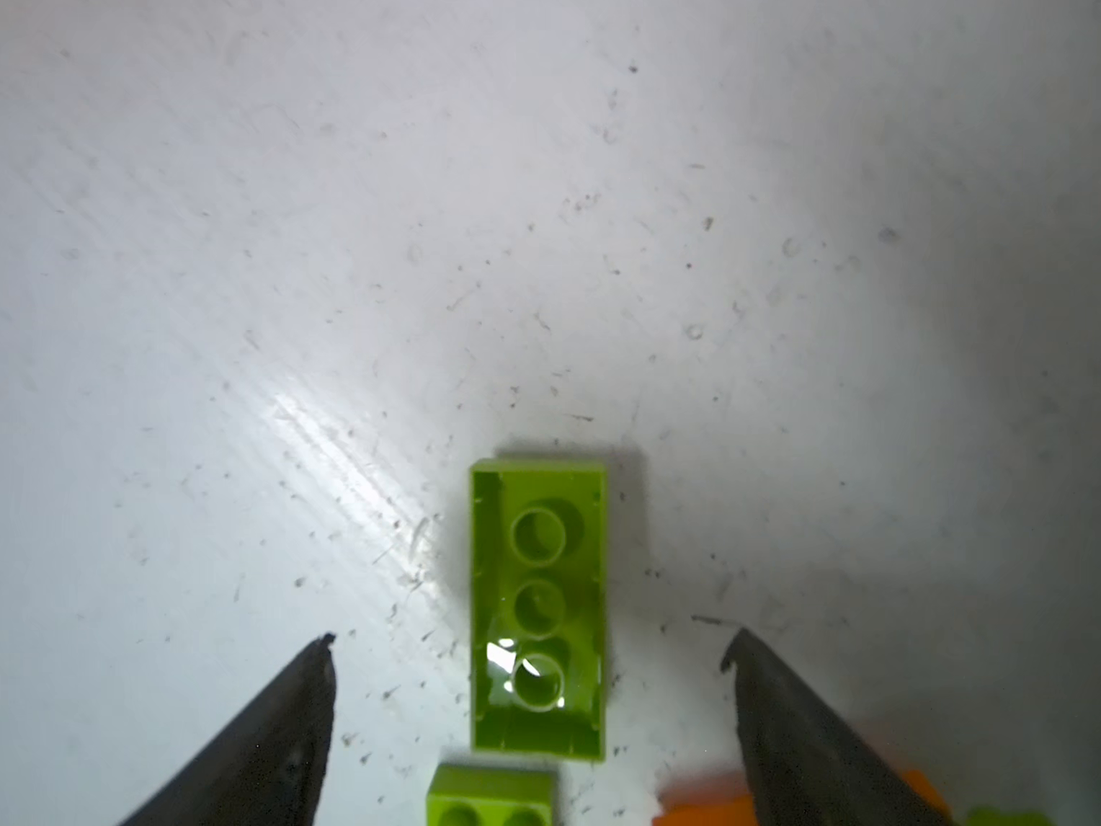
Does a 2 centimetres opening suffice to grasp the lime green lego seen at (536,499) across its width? no
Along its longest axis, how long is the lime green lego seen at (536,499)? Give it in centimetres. 6.5 centimetres
